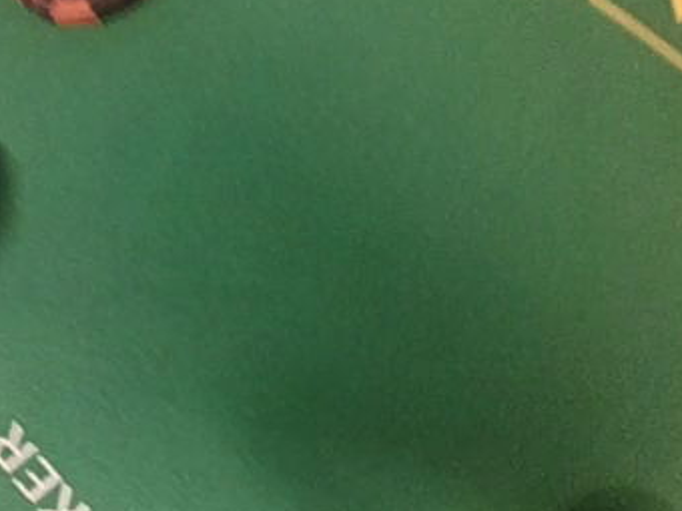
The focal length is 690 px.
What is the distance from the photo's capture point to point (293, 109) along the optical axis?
0.14 meters

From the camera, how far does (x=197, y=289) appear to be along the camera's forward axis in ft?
0.46

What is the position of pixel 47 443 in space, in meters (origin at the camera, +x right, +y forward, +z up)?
(-0.065, 0.139, -0.041)

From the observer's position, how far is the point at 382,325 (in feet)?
0.46

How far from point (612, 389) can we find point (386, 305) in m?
0.05

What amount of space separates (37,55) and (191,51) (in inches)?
1.39

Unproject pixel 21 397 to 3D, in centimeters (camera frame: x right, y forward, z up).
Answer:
(-7.0, 13.9, -3.1)

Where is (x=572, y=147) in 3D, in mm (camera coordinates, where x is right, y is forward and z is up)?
(50, 143, 24)

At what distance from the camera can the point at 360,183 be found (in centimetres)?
14.2

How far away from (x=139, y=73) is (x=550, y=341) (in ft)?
0.34

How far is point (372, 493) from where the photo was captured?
141mm

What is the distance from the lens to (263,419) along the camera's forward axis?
0.461 feet

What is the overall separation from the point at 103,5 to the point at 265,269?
6.6 cm

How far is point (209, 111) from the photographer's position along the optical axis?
0.461 ft

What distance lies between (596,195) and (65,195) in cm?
11.4

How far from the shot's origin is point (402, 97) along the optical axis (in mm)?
142

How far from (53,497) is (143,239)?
62 millimetres

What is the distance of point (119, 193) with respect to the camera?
140 mm
